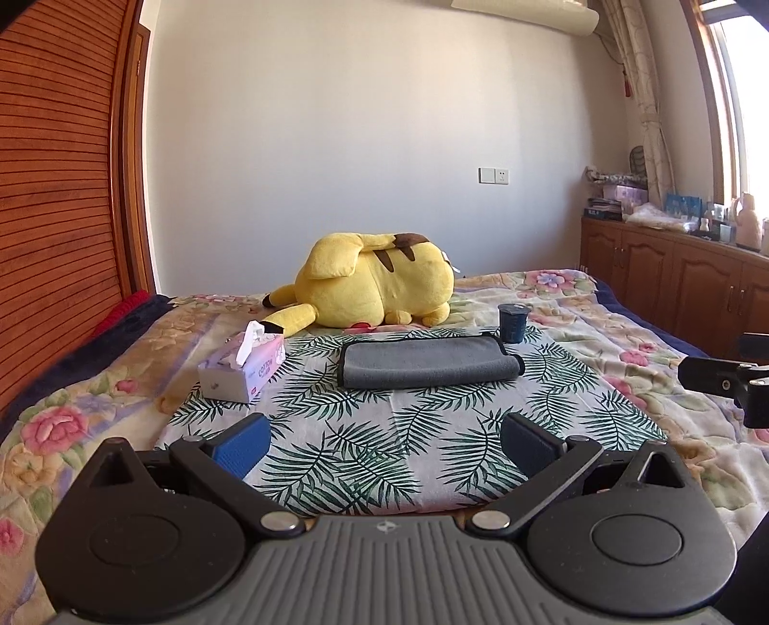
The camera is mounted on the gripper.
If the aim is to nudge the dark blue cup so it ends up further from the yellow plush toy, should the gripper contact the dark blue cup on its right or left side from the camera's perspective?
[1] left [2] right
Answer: [1] left
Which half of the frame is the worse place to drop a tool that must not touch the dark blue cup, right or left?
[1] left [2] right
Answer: [2] right
